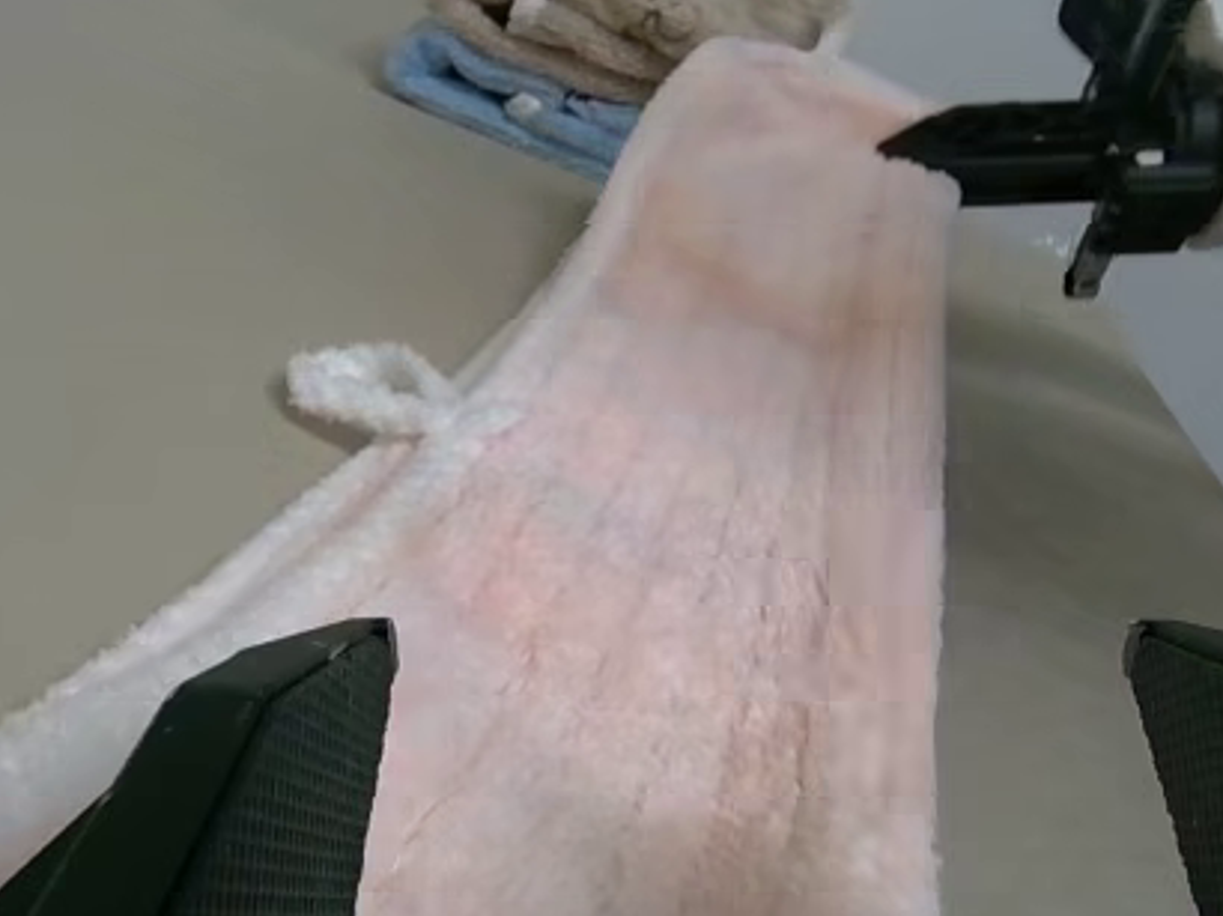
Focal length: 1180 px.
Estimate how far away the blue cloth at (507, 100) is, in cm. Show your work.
Physical size ~ 2.6 cm
Opposite edges: (493, 136), (520, 69)
Size in pixels = sqrt((520 - 493)**2 + (136 - 69)**2) = 72 px
Distance = focal length * physical size / size in pixels = 1180 * 2.6 / 72 = 42.6 cm
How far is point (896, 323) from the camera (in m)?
0.310
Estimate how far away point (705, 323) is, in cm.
28.9
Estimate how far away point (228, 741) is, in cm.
7.4
